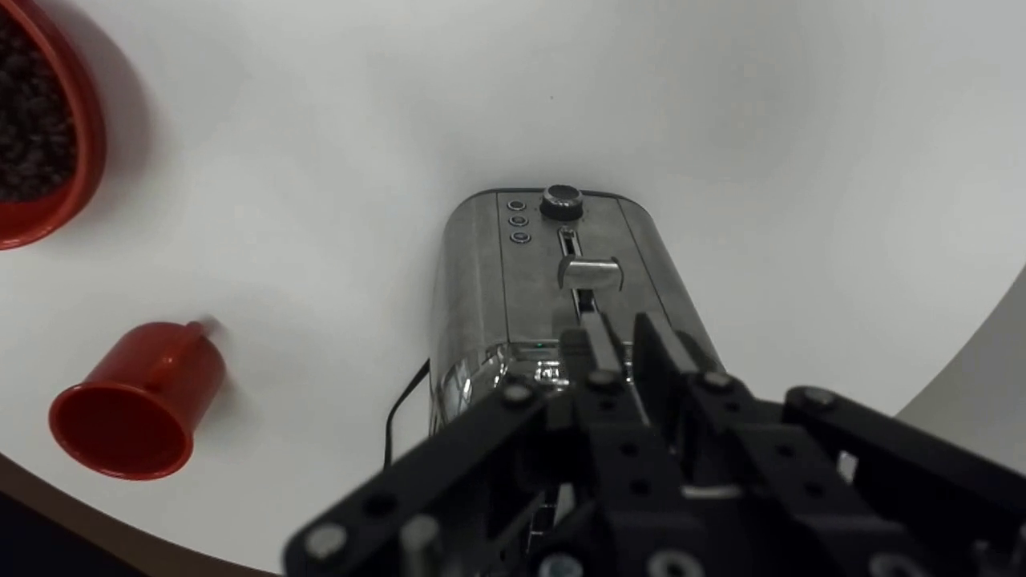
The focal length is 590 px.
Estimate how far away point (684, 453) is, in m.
0.131
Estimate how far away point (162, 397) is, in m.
0.395
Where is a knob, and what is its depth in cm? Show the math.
Location: (561, 197)
Endpoints: (542, 202), (582, 202)
Apparent size = 582 - 542 = 40 px
Physical size ≈ 2.6 cm
Depth = focal length * physical size / apparent size = 590 * 2.6 / 40 = 38.4 cm
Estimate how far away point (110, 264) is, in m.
0.432
